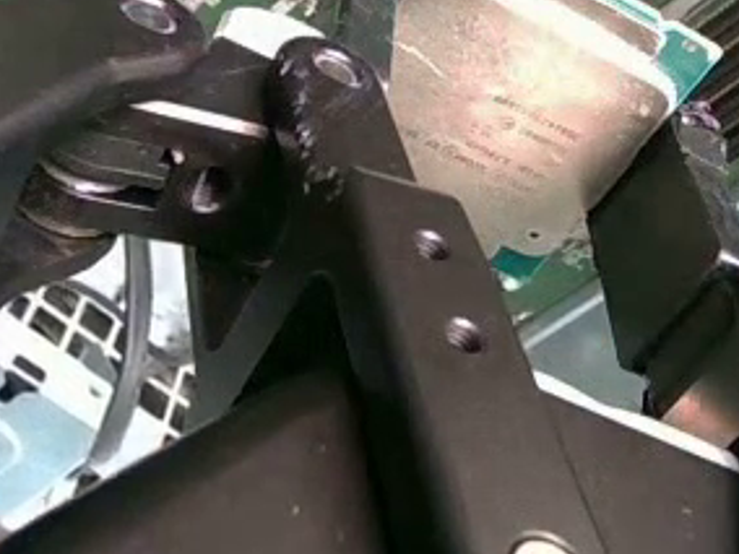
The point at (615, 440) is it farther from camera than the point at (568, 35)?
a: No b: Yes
a

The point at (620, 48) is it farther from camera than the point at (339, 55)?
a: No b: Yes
b

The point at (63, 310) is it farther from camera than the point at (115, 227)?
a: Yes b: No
a

